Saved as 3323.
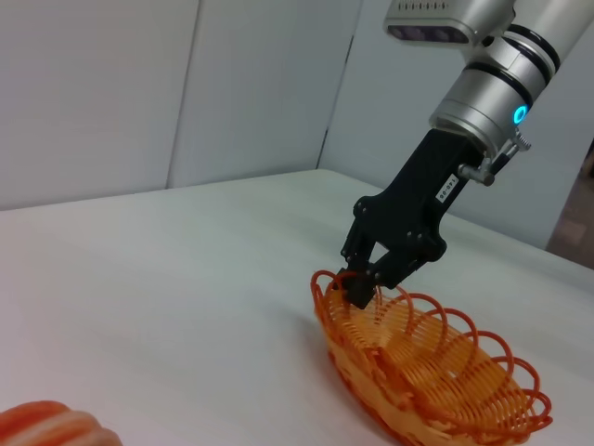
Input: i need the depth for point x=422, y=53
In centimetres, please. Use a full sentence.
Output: The estimated depth of point x=422, y=53 from the camera is 86.3 cm.
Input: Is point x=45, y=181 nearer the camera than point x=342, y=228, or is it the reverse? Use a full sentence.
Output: Of point x=45, y=181 and point x=342, y=228, the one in front from the camera's view is point x=45, y=181.
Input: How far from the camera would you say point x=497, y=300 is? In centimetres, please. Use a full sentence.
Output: In camera coordinates, point x=497, y=300 has a depth of 56.6 cm.
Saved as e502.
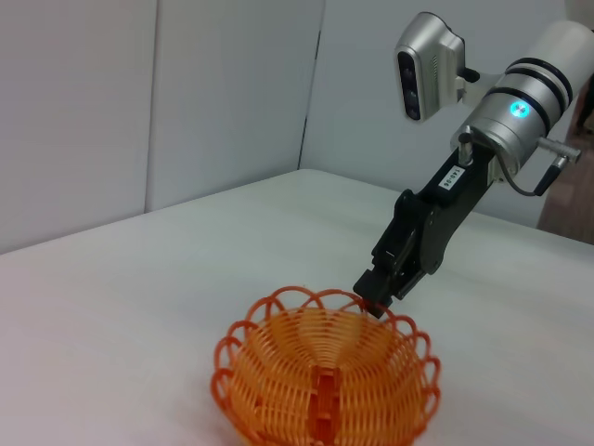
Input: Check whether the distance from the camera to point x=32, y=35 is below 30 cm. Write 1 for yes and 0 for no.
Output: 0
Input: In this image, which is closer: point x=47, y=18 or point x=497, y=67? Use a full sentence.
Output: Measured from the camera, the closer of point x=47, y=18 and point x=497, y=67 is point x=47, y=18.
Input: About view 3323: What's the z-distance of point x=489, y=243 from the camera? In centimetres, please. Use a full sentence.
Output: Seen from the camera, point x=489, y=243 lies at a depth of 75.6 cm.
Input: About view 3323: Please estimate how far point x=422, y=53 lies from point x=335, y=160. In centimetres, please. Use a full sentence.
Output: The real-world distance between point x=422, y=53 and point x=335, y=160 is approximately 21.8 cm.
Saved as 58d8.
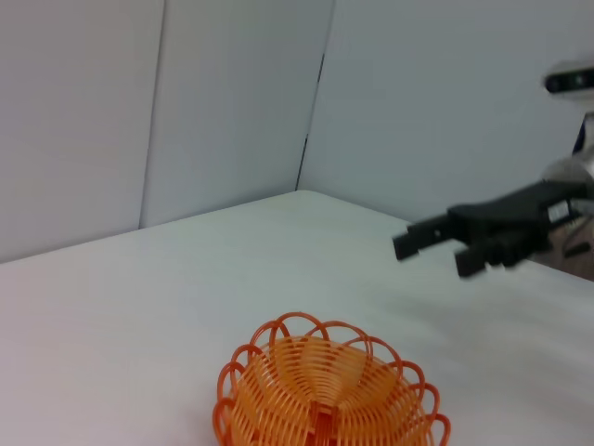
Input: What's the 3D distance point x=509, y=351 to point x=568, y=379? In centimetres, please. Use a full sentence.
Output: The Euclidean distance from point x=509, y=351 to point x=568, y=379 measures 5.0 cm.
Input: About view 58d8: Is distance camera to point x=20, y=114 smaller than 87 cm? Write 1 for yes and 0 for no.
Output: 1
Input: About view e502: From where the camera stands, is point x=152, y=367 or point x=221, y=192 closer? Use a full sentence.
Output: Point x=152, y=367 and point x=221, y=192 differ in depth, and the closer of them is point x=152, y=367.
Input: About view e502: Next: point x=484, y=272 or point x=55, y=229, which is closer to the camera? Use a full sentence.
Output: Between point x=484, y=272 and point x=55, y=229, the lens is nearest to point x=55, y=229.
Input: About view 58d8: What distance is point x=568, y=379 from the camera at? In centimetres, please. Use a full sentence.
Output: The distance between the camera and point x=568, y=379 comes out to 47.0 cm.
